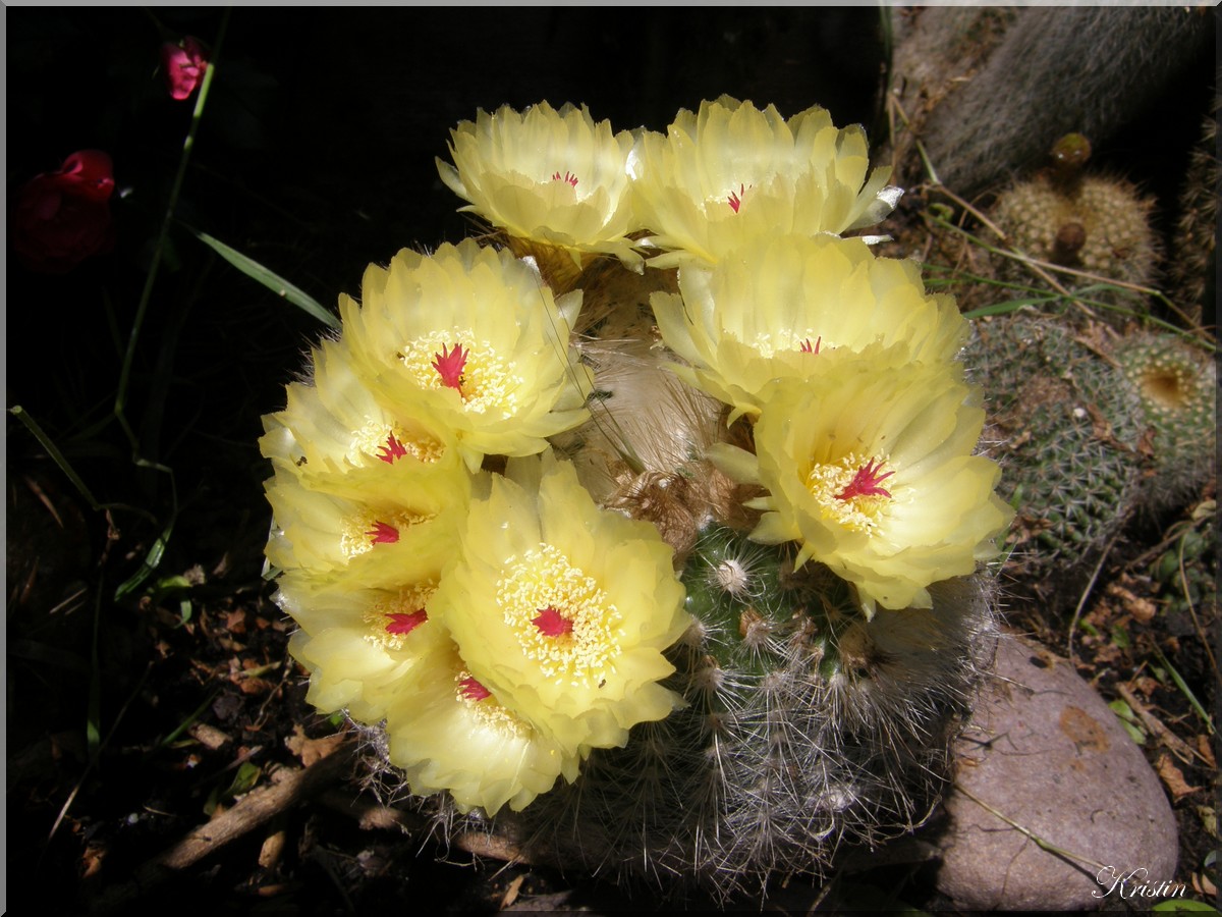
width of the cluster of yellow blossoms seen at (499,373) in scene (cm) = 12.4
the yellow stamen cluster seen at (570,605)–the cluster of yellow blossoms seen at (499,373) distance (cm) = 4.2
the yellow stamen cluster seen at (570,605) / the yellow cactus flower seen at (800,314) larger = yellow cactus flower
